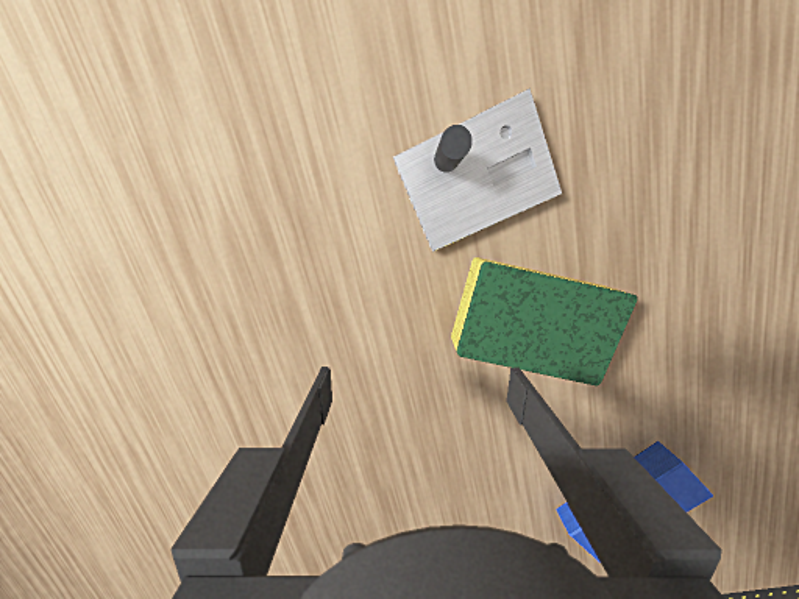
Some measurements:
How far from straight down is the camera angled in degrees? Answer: 14
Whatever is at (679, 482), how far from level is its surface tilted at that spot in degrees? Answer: 0
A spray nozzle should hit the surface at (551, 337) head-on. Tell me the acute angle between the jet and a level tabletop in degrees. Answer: 90
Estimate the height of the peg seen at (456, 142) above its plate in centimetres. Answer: 4
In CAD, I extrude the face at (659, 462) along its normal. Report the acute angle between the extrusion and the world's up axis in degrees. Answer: 90
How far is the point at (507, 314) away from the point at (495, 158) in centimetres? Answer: 10
